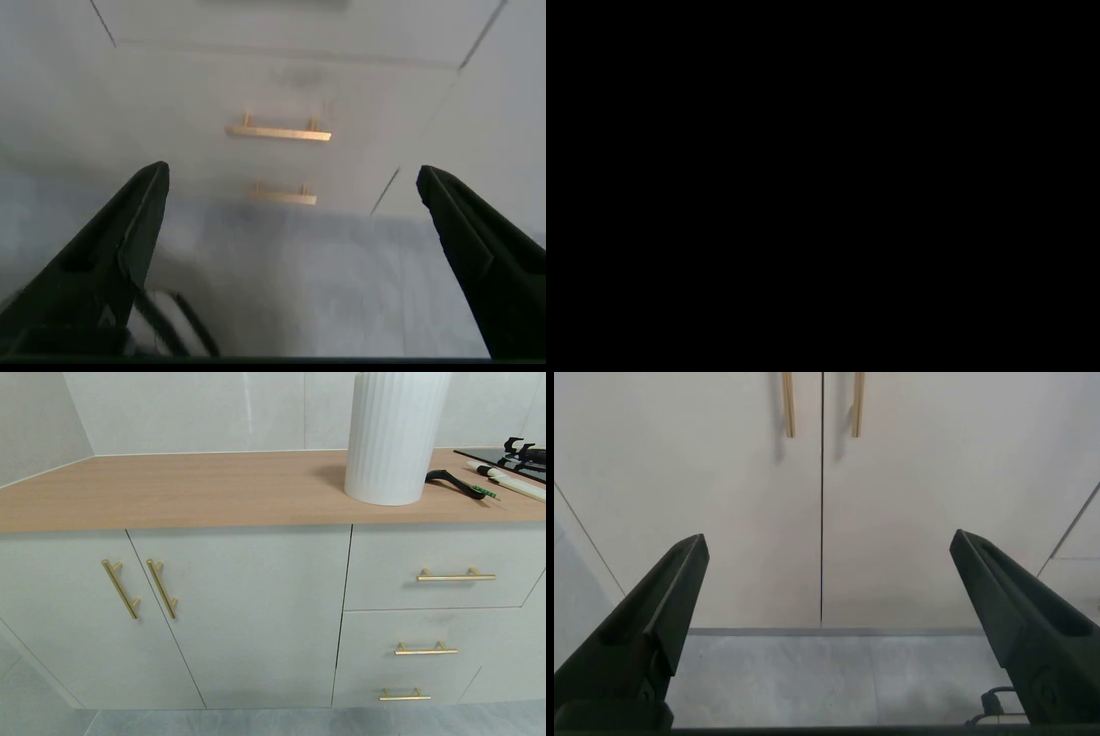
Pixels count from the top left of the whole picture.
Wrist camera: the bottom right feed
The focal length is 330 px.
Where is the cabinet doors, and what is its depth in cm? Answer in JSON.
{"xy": [909, 513], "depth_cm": 48.0}
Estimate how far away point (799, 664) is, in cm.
73.5
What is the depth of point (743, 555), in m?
0.53
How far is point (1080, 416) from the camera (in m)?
0.38
